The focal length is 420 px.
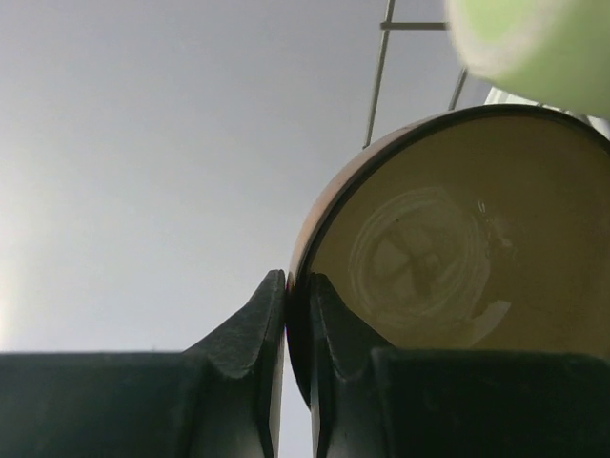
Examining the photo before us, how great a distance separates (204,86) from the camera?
32.9 cm

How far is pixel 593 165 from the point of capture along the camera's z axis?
0.450 feet

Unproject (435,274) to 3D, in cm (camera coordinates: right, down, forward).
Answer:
(5.0, 1.7, 15.9)

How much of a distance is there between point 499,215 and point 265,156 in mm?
278

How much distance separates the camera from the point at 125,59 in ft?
1.008

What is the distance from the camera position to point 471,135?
135mm

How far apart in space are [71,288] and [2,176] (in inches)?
10.01

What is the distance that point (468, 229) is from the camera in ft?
0.512

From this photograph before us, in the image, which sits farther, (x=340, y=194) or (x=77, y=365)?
(x=340, y=194)

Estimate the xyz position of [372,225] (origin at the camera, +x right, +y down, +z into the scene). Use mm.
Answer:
(24, -1, 149)

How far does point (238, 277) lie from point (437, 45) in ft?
1.476

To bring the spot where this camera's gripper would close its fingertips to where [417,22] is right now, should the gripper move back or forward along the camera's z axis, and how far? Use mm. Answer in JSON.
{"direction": "forward", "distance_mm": 127}

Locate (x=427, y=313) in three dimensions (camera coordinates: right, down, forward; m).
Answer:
(0.048, 0.033, 0.161)

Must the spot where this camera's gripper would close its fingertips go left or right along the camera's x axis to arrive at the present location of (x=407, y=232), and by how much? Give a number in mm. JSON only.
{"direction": "right", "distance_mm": 40}

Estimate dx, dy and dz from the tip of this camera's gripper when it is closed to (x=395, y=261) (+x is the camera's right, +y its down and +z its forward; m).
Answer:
(0.036, -0.006, 0.006)

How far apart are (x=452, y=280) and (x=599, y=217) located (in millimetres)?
55

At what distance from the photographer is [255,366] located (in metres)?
0.065

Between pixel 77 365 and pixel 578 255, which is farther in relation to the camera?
pixel 578 255

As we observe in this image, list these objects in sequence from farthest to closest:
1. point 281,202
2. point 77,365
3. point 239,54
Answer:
point 281,202 → point 239,54 → point 77,365

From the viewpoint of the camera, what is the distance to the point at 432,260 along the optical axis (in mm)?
158

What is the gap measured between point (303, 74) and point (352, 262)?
0.703 ft

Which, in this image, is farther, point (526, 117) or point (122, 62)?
point (122, 62)

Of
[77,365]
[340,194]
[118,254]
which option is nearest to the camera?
[77,365]

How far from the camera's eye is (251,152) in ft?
1.295

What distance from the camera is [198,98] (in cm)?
33.9

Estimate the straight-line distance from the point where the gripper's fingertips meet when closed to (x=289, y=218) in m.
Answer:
0.346

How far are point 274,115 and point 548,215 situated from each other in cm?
25.2
